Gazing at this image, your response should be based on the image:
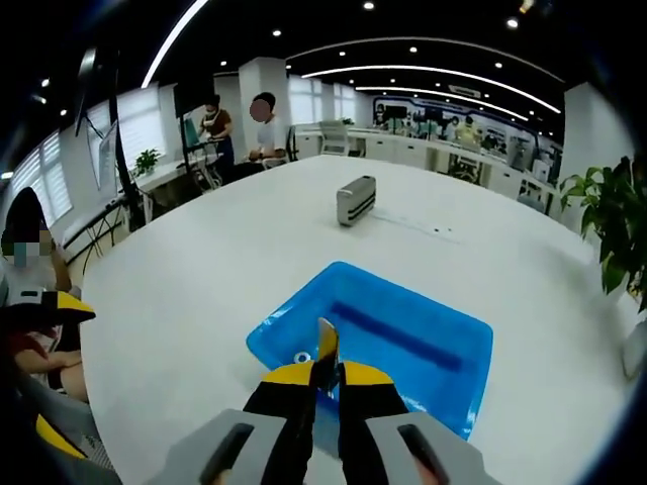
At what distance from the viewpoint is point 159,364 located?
158mm

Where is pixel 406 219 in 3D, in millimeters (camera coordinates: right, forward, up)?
(162, 403, 74)

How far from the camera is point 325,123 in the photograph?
7.514ft

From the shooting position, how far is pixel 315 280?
19.6 centimetres

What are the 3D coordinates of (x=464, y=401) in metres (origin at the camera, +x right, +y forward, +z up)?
(0.100, 0.103, -0.105)

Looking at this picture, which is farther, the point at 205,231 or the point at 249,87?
the point at 249,87

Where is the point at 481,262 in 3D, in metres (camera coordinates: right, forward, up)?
(0.258, 0.287, -0.009)

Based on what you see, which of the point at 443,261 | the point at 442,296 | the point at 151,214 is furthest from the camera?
the point at 151,214

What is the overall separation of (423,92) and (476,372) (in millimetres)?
5961

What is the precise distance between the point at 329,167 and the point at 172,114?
3.862 meters

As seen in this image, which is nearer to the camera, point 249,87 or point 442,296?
point 442,296

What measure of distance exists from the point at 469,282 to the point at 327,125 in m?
2.639

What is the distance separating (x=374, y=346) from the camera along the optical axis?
188 millimetres

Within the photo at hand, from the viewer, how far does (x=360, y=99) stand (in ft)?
15.664

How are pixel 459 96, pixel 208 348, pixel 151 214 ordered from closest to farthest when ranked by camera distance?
pixel 208 348 → pixel 151 214 → pixel 459 96

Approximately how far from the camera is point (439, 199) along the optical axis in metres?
0.502

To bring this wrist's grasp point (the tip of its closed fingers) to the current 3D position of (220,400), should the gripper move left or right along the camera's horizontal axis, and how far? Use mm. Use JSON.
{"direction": "left", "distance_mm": 98}

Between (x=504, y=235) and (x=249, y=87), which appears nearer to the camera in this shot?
(x=504, y=235)

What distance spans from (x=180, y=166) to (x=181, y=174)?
3.80 inches

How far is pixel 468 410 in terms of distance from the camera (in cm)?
8.7

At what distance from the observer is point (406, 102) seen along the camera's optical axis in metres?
4.189

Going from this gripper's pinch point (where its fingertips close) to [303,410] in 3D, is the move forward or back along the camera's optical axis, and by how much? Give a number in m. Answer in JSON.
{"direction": "back", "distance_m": 0.067}

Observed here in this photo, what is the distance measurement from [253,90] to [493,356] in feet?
12.655

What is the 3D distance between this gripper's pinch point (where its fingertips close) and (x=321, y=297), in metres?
0.083

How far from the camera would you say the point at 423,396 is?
0.141 metres

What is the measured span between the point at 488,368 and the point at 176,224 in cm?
61.5

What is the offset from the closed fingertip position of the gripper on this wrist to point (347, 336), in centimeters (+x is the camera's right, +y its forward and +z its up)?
(1.6, 7.2, -1.7)
